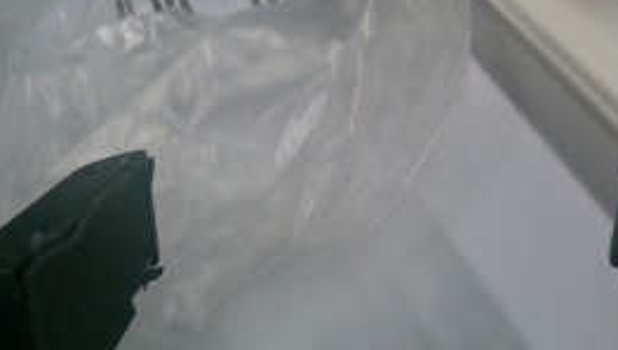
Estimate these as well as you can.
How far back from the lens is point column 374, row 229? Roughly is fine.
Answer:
15 cm
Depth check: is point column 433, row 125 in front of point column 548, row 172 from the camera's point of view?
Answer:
yes
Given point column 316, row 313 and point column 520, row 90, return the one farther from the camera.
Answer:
point column 520, row 90
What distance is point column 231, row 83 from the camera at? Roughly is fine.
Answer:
15 cm
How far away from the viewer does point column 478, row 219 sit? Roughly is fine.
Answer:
15 cm
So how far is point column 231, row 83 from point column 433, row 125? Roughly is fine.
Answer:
6 cm
